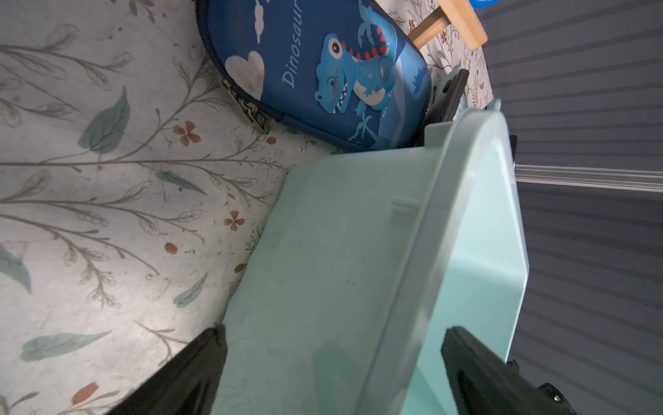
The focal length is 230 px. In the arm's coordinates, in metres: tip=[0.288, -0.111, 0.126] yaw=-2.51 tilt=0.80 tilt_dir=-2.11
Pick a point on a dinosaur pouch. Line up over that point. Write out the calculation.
Dinosaur pouch: pixel (323, 62)
Spot straight below the gripper: (228, 258)
Error right in the picture ≈ 0.059 m
Error up in the picture ≈ 0.130 m
Picture right, in the arm's axes = (cos(yaw), sin(yaw)) = (cos(-2.51), sin(-2.51)) = (-0.807, -0.590)
Picture up, in the arm's axes = (-sin(yaw), cos(yaw)) = (0.590, -0.807)
Move = error right · picture right + error up · picture up = 0.059 · (-0.807, -0.590) + 0.130 · (0.590, -0.807) = (0.029, -0.140) m
New position = tip + move = (0.288, -0.111) + (0.029, -0.140) = (0.317, -0.251) m
Distance to move = √(0.029² + (-0.140)²) = 0.143 m
Lined up already (within 0.02 m)? 0.143 ≥ 0.02, so no
